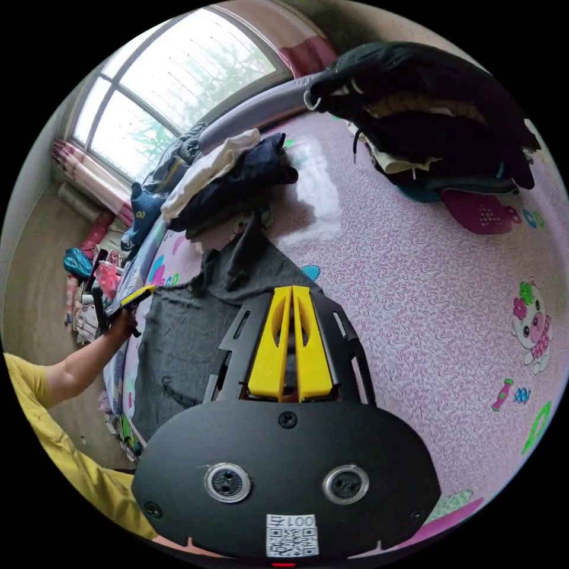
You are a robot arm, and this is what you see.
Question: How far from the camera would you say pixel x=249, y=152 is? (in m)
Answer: I'd estimate 0.253 metres.

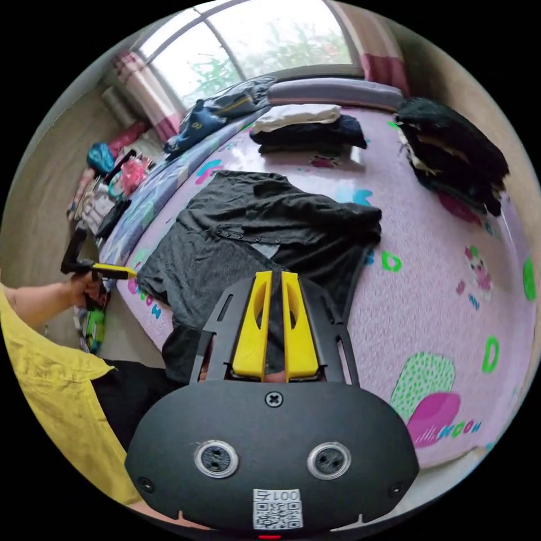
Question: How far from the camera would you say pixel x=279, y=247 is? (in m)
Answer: I'd estimate 0.308 metres.

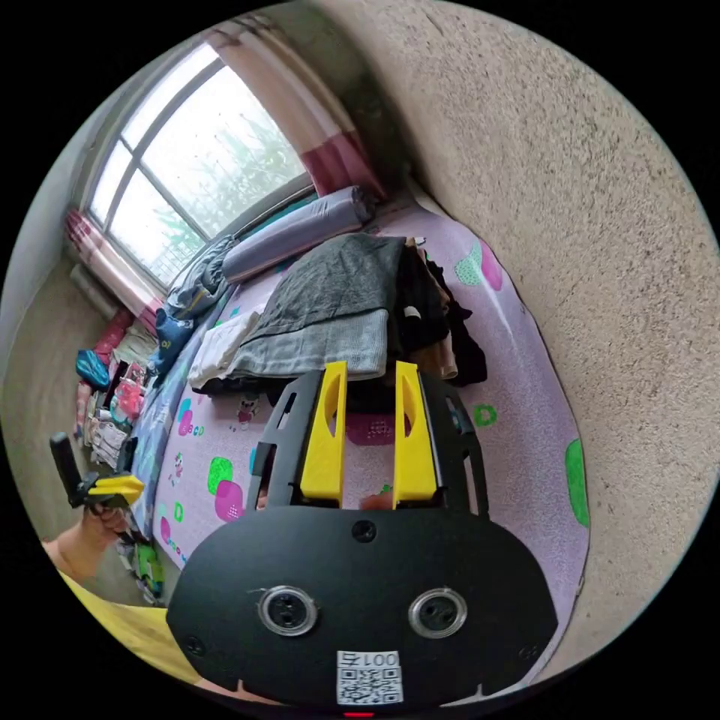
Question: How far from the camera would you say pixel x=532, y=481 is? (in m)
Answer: I'd estimate 0.233 metres.

